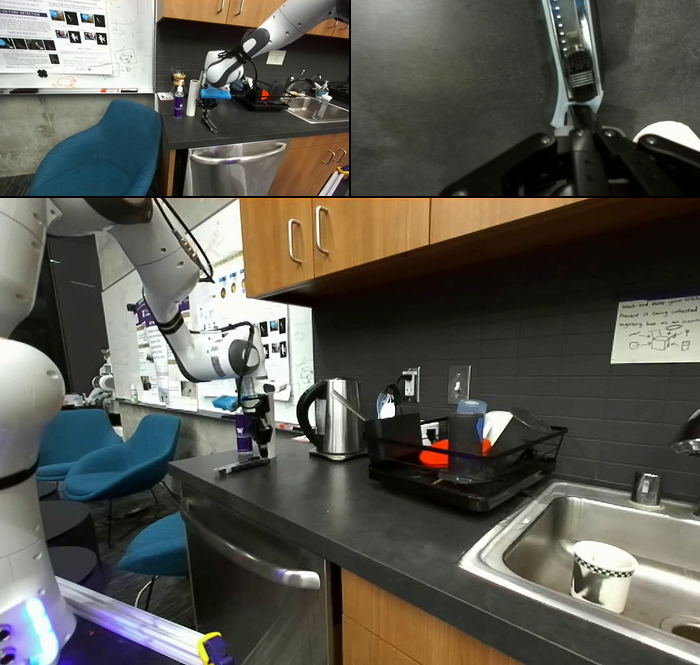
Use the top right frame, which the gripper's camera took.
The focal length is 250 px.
Camera distance of the box cutter at (564, 11)?
142 millimeters
From the camera, how far is the point at (618, 48)?
169 millimeters
How far apart, point to point, are the box cutter at (564, 11) and the point at (618, 48)?
52 millimeters
